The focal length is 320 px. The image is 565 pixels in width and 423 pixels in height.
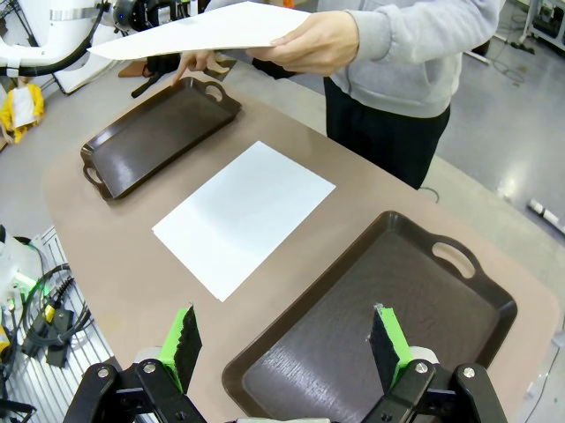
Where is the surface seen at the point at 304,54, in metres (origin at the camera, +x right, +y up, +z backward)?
(0.022, 0.195, -0.337)

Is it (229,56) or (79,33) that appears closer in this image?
(79,33)

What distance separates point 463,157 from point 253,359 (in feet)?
6.188

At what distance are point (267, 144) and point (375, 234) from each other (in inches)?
12.37

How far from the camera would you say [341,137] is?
87.4 centimetres

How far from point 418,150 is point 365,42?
0.488m

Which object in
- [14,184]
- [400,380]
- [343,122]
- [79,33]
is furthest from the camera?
[14,184]

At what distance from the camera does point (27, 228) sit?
1.888 meters

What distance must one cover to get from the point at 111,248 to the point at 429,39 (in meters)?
0.671

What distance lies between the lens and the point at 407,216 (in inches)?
21.36

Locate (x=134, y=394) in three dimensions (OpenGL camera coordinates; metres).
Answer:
(-0.049, -0.056, -0.084)

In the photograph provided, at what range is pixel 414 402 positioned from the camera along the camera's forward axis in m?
0.073

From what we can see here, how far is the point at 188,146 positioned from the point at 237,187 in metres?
0.169

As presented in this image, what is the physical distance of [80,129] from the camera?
2.473 meters

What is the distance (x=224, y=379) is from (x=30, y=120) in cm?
380.9

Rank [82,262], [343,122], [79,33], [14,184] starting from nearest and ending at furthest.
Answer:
[79,33]
[82,262]
[343,122]
[14,184]

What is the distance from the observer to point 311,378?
41.1 cm

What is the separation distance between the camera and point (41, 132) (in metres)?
2.603

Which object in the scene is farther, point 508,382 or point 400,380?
point 508,382

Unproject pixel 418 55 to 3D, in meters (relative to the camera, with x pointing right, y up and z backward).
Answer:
(0.191, 0.237, -0.386)

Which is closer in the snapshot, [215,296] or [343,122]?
[215,296]

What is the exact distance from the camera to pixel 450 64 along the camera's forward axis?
532 mm

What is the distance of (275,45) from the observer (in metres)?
0.320
